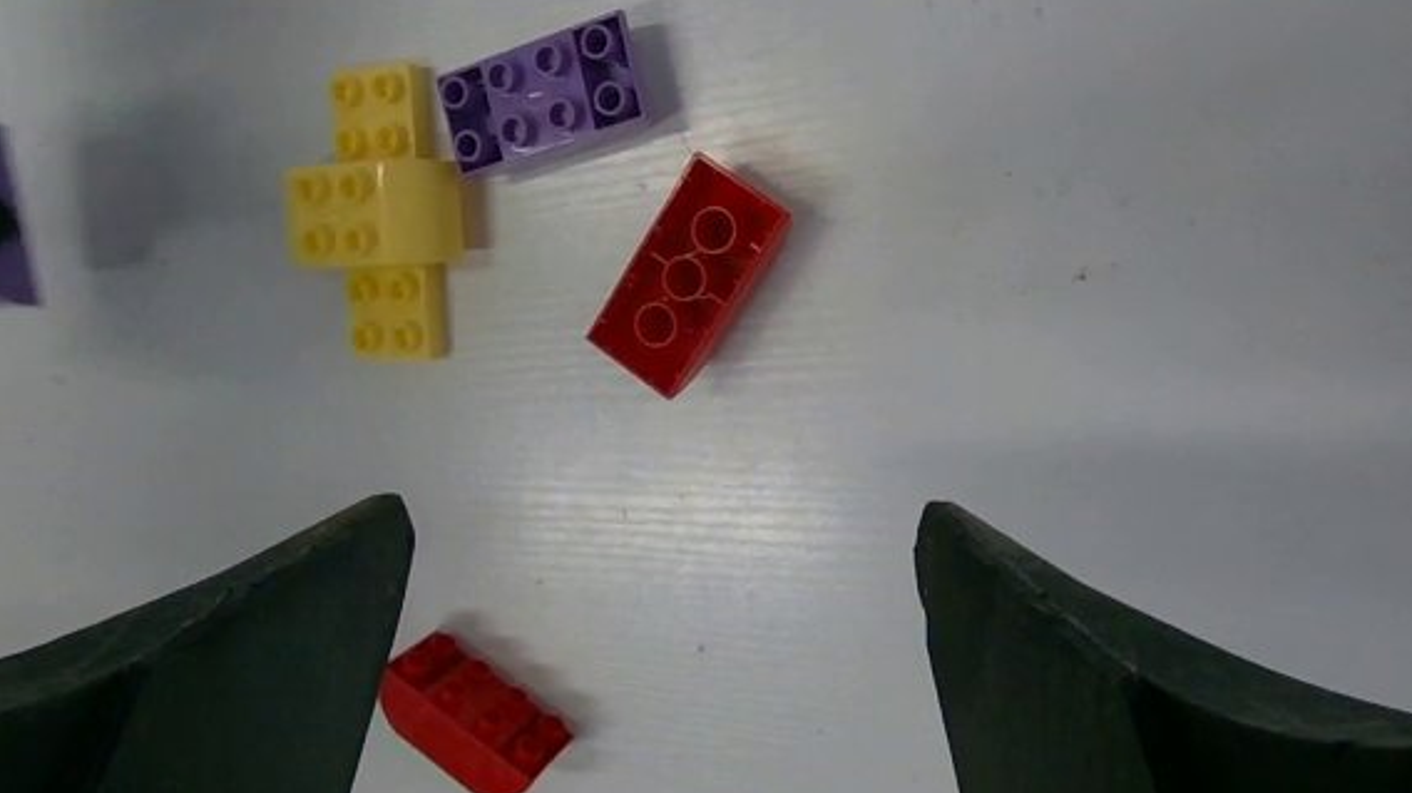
Which piece, right or left, would the yellow lego near column 394, row 304 land in if the picture were sliced top to bottom at a point between the red lego near column 699, row 267 and the yellow lego near column 394, row 304? left
To pan the camera from the yellow brick near column 356, row 212 toward the red lego near column 699, row 267, which way should it not turn, right or left? left
Suppose you stand behind the camera facing the same way. Which shoulder, right or left, is the yellow brick near column 356, row 212 farther from? right
